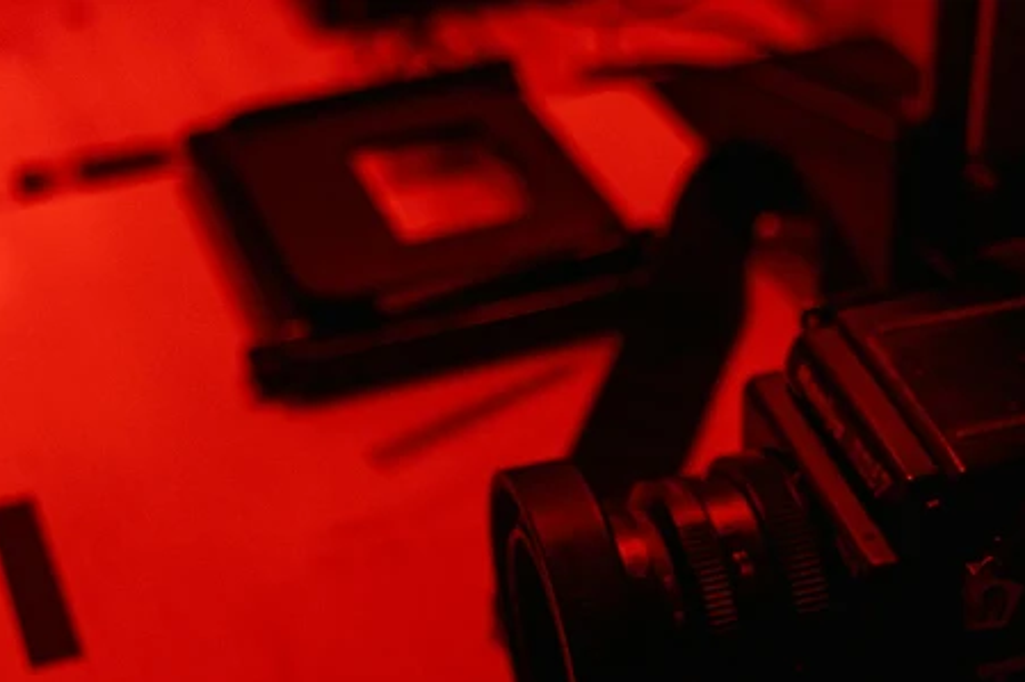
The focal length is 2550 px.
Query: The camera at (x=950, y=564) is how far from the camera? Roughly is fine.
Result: 0.48 metres
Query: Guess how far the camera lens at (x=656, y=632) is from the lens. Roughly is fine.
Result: 0.48 metres
